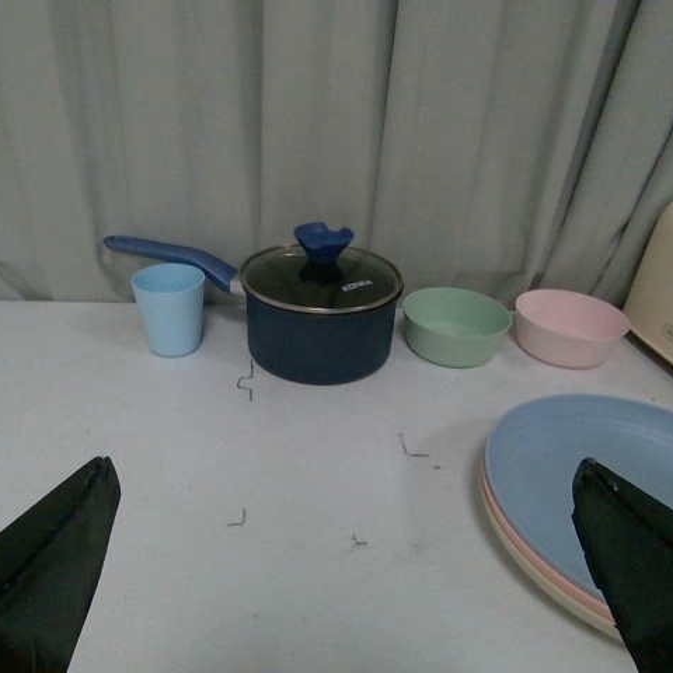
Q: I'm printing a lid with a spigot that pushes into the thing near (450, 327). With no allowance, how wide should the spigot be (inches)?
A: 4.4
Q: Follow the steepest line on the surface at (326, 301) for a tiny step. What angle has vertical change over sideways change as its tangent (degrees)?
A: 7
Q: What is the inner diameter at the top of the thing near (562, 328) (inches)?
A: 4.5
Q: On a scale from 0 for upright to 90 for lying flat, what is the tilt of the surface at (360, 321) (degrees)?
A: 10
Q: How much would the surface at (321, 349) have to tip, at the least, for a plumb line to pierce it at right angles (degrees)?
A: 81
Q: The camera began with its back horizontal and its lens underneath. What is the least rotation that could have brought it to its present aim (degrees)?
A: 61
